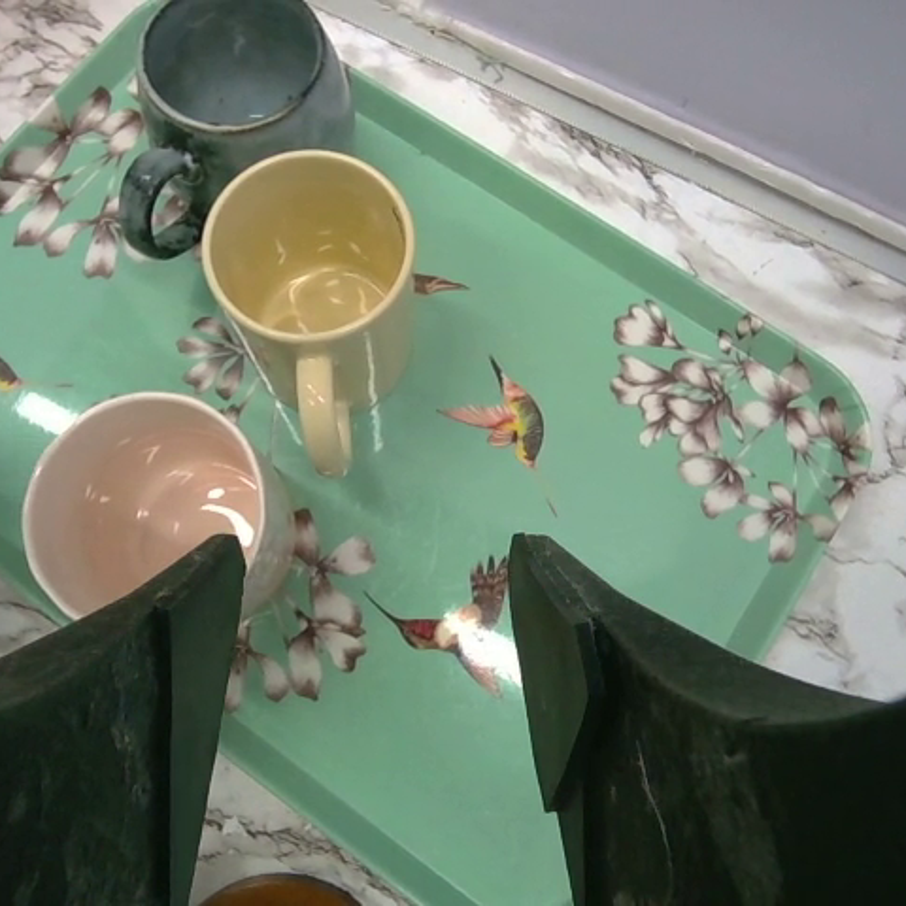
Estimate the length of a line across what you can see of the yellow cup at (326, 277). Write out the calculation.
Real size ≈ 11.2 cm
Edges: (259, 162), (390, 387)
Size in the image = √((390 − 259)² + (387 − 162)²) = 260 px
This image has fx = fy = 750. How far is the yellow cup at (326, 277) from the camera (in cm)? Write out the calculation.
Depth = focal length × real size ÷ size in the image = 750 × 11.2 ÷ 260 = 32.3 cm
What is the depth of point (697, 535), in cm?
35.1
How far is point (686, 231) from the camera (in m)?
0.393
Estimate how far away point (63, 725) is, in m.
0.069
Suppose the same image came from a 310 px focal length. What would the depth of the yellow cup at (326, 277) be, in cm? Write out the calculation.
Depth = focal length × real size ÷ size in the image = 310 × 11.2 ÷ 260 = 13.4 cm
